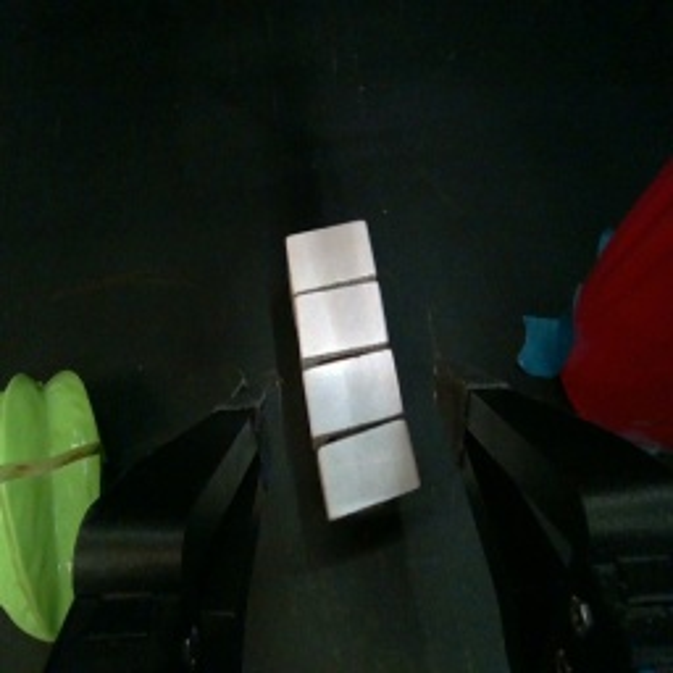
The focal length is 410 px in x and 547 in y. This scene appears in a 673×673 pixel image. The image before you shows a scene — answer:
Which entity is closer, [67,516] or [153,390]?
[67,516]

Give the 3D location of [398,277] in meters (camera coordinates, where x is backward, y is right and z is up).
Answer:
(-0.217, 0.031, 0.022)

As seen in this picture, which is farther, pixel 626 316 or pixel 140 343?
pixel 140 343

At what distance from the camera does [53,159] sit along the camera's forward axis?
8.82 inches

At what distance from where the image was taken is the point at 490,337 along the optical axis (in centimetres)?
21.0

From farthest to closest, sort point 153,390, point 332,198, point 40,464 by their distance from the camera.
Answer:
point 332,198 > point 153,390 > point 40,464

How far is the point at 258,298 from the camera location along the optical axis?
0.683ft

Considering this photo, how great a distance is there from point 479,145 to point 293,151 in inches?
4.36

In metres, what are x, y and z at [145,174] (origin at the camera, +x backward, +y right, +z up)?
(-0.225, -0.106, 0.066)

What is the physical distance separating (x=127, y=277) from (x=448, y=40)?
0.23m

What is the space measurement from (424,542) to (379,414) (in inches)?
2.14

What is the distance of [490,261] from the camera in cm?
22.3

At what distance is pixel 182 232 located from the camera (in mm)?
216

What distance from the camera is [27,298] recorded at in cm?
20.0

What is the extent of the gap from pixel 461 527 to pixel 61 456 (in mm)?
163

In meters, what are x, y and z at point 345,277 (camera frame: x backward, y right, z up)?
(-0.174, 0.003, 0.018)

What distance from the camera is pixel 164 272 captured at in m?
0.21

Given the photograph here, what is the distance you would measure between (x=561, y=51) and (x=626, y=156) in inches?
2.76

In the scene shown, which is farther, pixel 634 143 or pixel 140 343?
pixel 634 143

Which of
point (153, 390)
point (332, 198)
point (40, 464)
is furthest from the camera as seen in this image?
point (332, 198)

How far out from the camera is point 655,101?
0.873ft

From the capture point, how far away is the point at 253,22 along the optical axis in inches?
10.34
